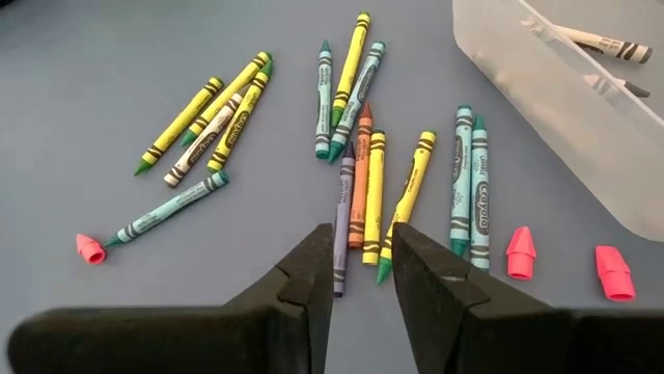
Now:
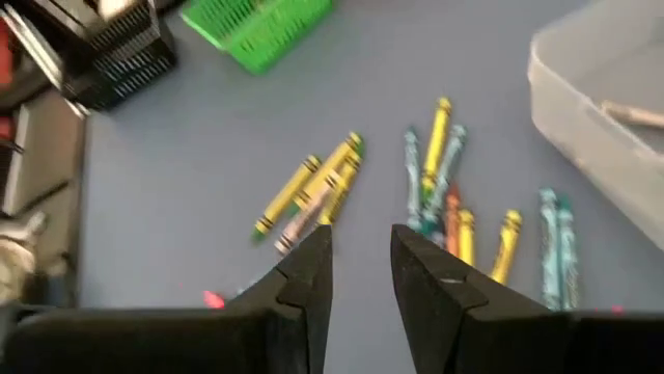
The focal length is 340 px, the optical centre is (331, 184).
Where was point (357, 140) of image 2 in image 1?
[265, 59]
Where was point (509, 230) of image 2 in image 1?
[422, 151]
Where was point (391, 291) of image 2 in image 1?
[292, 222]
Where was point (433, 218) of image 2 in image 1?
[341, 140]
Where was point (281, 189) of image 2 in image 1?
[178, 116]
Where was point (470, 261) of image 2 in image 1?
[378, 185]
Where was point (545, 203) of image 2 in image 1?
[461, 121]
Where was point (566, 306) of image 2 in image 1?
[475, 231]
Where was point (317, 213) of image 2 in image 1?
[215, 140]
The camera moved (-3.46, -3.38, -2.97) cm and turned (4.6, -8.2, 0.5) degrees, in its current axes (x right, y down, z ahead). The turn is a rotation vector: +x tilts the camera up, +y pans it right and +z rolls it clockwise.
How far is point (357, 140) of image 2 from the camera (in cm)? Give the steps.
Match in image 1: (265, 59)
Lens distortion: small
Without the rotation = (265, 59) rotated by (-4.6, 8.2, -0.5) degrees = (315, 91)
Parallax in y = 91 - 140 = -49 px
Pixels from centre = 91 - 184 = -93 px
Depth = (focal length · move down - pixels from centre · move ahead) / parallax = (340 · (-3.38) - (-93) · (-2.97)) / (-49) = (-1149.2 - 276.21) / (-49) = -1425.41 / (-49) = 29.1 cm
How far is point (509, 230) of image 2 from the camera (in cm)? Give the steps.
Match in image 1: (422, 151)
Lens distortion: small
Without the rotation = (422, 151) rotated by (-4.6, 8.2, -0.5) degrees = (476, 176)
Parallax in y = 176 - 230 = -54 px
Pixels from centre = 176 - 184 = -8 px
Depth = (focal length · move down - pixels from centre · move ahead) / parallax = (340 · (-3.38) - (-8) · (-2.97)) / (-54) = (-1149.2 - 23.76) / (-54) = -1172.96 / (-54) = 21.7 cm
